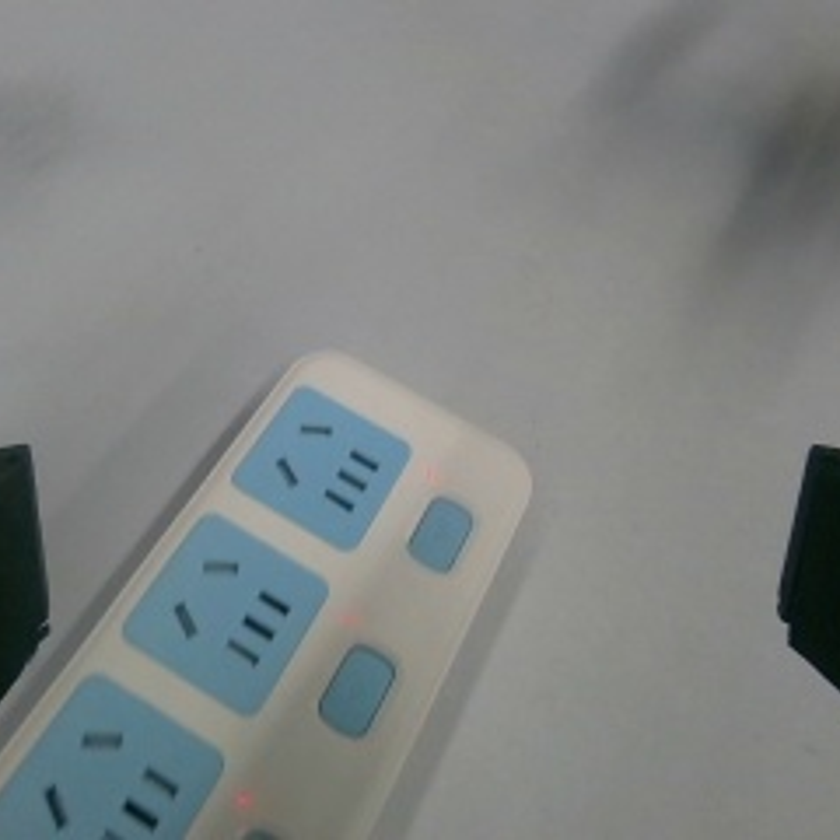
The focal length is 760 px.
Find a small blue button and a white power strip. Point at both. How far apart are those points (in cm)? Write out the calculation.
Small blue button: at (362, 684), depth ≈ 16.5 cm
White power strip: at (225, 722), depth ≈ 15.8 cm
Gap in the image plane ≈ 2.9 cm
Depth gap = 16.5 - 15.8 = 0.7 cm
Distance = sqrt(gap in the image plane^2 + depth gap^2) = sqrt(2.9^2 + 0.7^2) = 3.0 cm
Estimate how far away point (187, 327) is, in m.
0.236
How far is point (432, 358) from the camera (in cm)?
24.2
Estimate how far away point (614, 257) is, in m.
0.274
